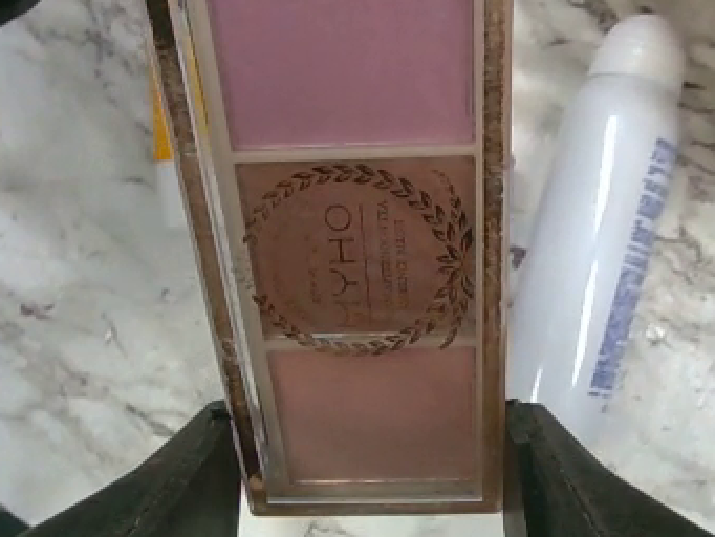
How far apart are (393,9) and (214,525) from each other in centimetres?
7.1

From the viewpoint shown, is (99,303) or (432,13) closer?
(432,13)

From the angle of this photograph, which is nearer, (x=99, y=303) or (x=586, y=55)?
(x=586, y=55)

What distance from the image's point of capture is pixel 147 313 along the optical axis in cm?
34.4

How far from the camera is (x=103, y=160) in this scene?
0.35 m

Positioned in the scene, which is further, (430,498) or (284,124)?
(430,498)

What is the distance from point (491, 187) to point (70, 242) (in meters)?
0.27

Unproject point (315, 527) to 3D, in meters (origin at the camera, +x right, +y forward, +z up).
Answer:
(-0.017, 0.332, -0.106)

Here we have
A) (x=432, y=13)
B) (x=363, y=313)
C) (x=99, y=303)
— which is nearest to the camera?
(x=432, y=13)

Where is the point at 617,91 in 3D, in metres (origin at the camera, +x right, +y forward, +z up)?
(0.092, 0.287, 0.062)

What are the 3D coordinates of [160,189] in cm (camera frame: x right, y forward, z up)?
(-7.9, 34.3, 3.2)

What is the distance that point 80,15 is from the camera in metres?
0.35

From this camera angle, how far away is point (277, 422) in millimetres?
136

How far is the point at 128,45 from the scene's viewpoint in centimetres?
34.7

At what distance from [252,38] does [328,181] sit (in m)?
0.02

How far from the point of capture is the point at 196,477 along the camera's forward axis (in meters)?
0.11

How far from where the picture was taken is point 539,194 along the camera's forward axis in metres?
0.32

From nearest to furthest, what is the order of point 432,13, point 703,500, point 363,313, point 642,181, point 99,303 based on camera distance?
point 432,13 → point 363,313 → point 642,181 → point 703,500 → point 99,303

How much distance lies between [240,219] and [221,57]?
23 mm

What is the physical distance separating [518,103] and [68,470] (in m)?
0.24

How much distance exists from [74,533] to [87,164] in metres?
0.28

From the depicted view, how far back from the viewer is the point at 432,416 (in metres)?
0.13

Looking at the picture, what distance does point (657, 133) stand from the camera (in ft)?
0.92
